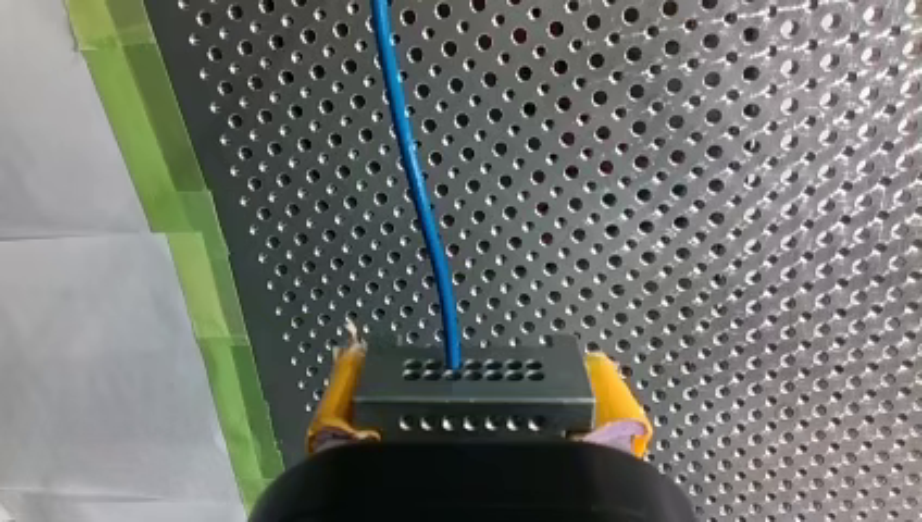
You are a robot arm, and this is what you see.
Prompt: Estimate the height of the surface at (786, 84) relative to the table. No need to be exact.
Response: 0 in

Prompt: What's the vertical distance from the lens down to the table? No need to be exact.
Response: 15 in

